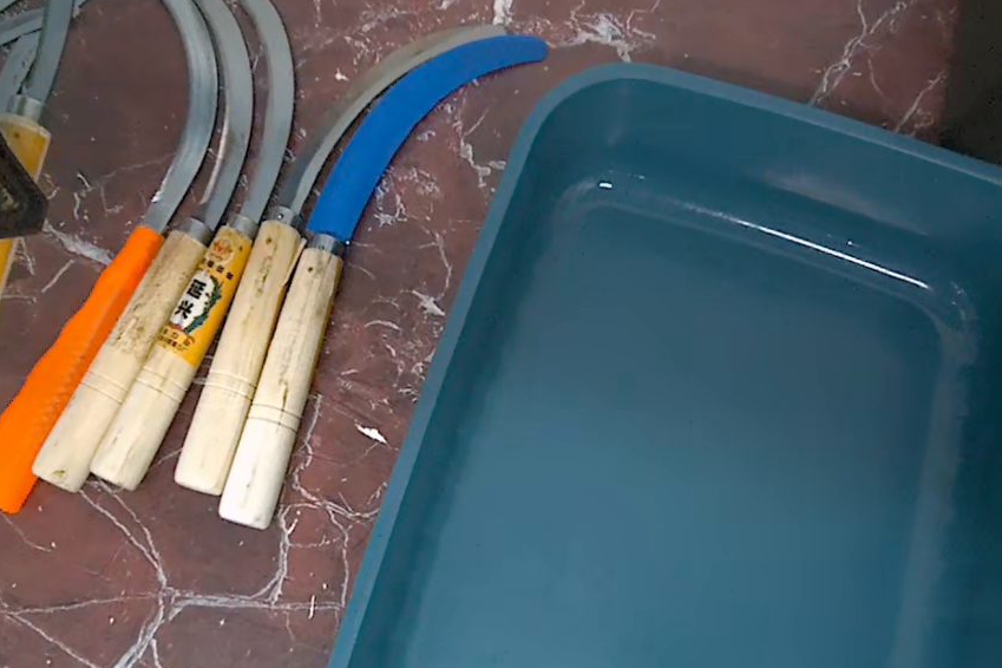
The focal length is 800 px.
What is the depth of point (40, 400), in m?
0.381
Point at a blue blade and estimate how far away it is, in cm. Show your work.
Position in the image: (407, 104)
Opposite edges: (308, 220), (507, 36)
Span in pixels = √((507 − 308)² + (220 − 36)²) = 271 px
Actual span ≈ 14.8 cm
Depth = focal length × actual span / span in pixels = 800 × 14.8 / 271 = 43.7 cm
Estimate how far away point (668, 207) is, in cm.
40.6
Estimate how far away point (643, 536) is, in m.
0.363
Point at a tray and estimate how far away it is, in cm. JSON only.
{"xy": [729, 561], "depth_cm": 36.0}
